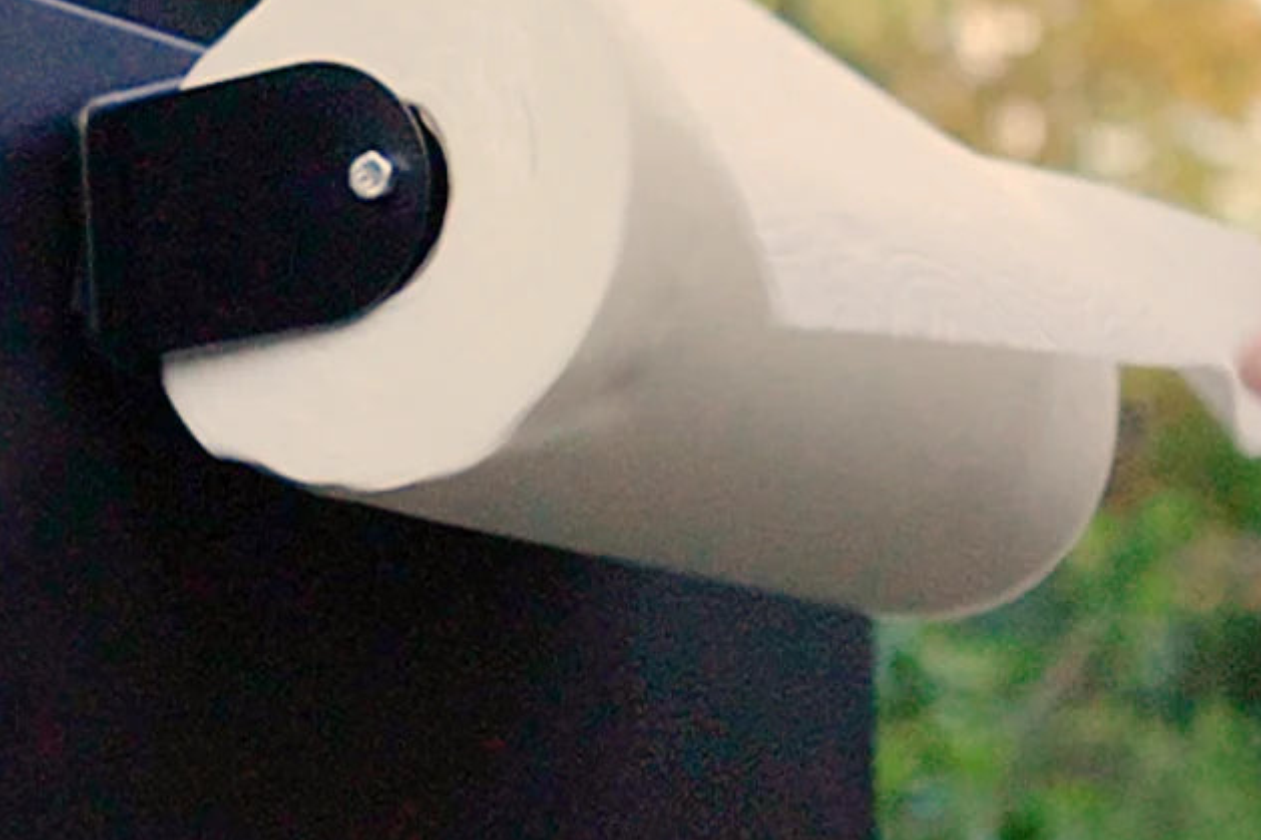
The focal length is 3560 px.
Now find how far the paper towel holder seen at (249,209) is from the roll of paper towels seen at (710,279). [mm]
About 110 millimetres.

